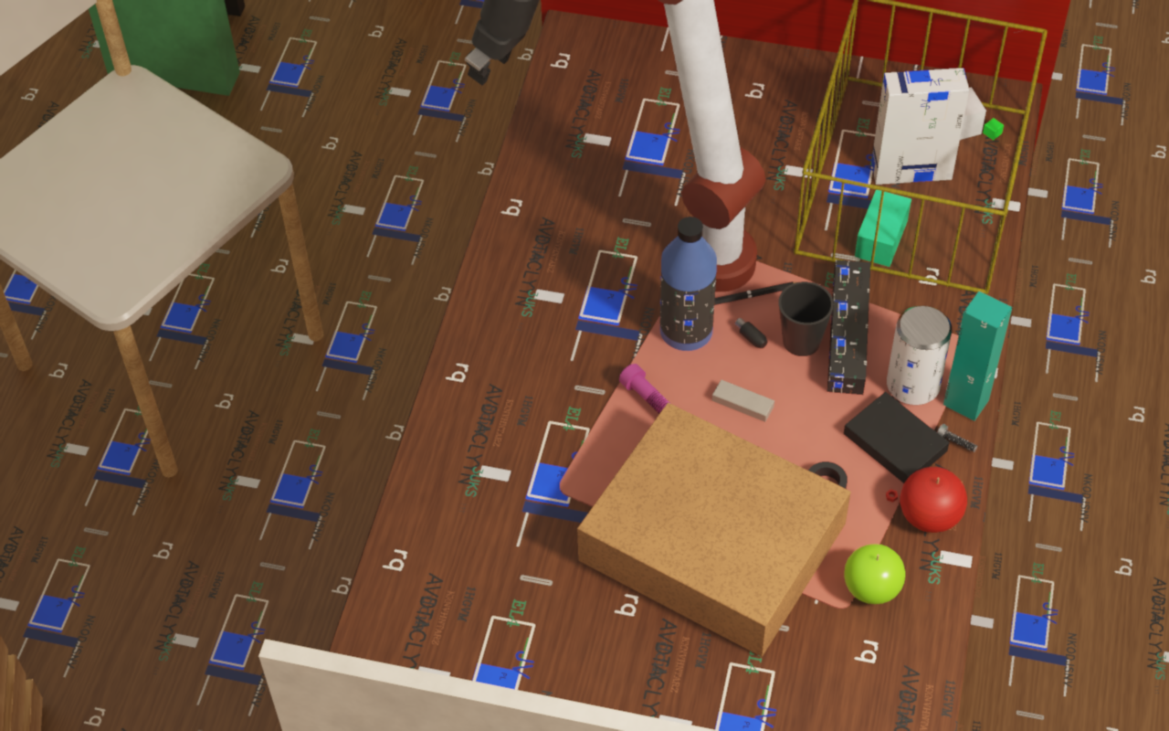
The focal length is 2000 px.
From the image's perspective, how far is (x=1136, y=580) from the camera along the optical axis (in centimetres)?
338.7

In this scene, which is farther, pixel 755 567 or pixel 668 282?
pixel 668 282

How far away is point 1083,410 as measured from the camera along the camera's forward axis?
3.594 metres

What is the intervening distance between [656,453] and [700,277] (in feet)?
0.738

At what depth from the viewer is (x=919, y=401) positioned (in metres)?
2.450

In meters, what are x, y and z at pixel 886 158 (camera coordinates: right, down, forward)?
(0.397, -0.272, 2.635)

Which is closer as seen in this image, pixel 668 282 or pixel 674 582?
pixel 674 582

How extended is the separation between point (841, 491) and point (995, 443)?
52.22 inches

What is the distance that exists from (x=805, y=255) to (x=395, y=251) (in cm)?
140.0

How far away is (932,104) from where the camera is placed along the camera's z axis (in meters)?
2.558

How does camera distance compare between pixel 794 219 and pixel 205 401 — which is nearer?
pixel 794 219

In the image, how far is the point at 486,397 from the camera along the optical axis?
2483mm

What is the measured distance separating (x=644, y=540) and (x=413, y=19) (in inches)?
86.42

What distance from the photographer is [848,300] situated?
8.250 ft

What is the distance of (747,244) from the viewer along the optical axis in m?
2.571

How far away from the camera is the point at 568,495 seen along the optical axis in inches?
94.19

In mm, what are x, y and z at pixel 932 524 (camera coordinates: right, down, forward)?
(402, 183, 2314)
